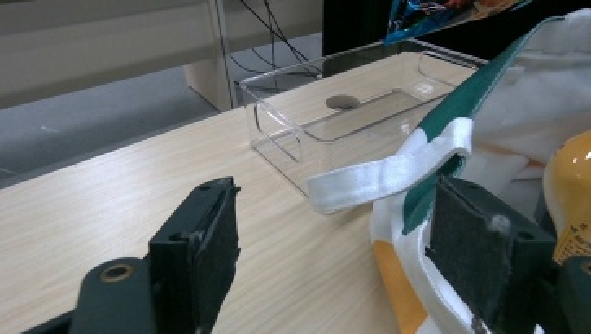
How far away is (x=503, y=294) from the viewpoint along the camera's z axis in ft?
0.23

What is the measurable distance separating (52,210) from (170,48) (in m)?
1.30

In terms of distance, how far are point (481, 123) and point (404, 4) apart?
0.13m

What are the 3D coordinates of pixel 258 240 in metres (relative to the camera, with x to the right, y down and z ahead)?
(-0.032, 0.063, 0.303)

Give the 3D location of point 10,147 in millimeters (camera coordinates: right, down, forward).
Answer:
(-1323, -90, 1680)

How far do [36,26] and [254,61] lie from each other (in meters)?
1.19

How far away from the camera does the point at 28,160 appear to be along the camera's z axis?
1590 mm

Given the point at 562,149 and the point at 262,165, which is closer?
the point at 562,149

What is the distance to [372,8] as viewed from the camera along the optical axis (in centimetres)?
138.5

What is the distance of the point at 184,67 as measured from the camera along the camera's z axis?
7.080 ft

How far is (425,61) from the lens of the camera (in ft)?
1.55

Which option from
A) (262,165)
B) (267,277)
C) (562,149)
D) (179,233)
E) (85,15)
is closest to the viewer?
(179,233)

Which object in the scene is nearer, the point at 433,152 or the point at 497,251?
the point at 497,251

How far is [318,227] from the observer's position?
1.024 feet

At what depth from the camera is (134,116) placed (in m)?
1.90

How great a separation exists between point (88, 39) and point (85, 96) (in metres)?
0.93

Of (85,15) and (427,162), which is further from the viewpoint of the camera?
(85,15)

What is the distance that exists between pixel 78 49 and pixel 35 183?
1.14m

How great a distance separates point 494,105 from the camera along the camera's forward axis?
295 mm

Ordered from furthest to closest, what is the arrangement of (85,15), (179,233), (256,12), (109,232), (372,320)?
(256,12) > (85,15) > (109,232) > (372,320) > (179,233)

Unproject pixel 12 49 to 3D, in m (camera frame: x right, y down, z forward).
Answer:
(-0.924, -0.382, 1.190)

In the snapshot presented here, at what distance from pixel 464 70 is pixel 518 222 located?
413 millimetres

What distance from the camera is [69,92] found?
53.16 inches
